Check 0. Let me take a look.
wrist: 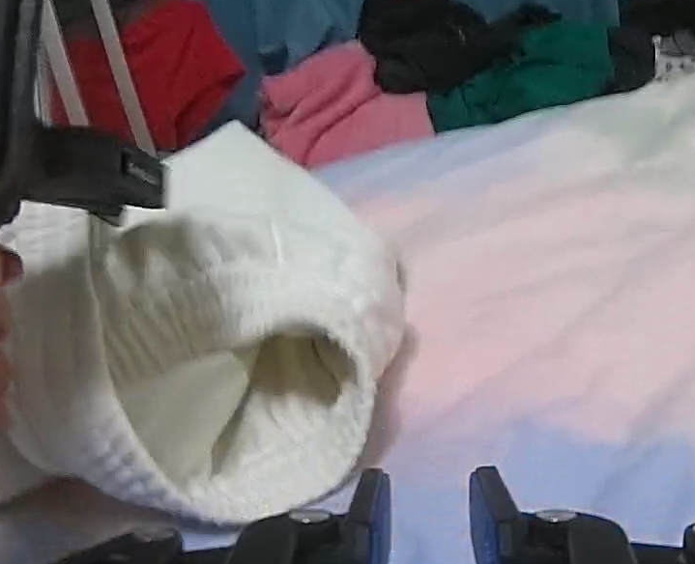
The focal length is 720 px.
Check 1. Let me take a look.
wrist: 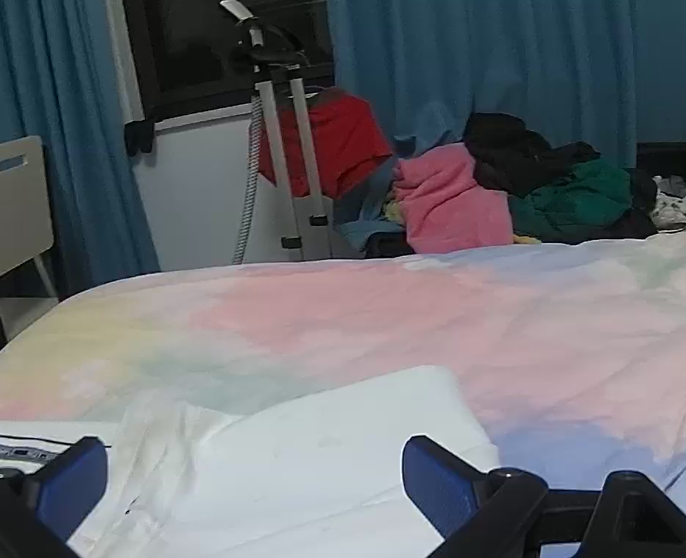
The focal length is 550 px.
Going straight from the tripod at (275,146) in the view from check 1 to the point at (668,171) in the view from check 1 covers 128 cm.
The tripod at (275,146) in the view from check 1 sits 125 cm from the camera.
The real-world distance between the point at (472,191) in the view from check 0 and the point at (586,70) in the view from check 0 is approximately 70 cm.
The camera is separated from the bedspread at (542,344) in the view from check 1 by 52 cm.
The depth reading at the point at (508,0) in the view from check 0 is 150 cm.
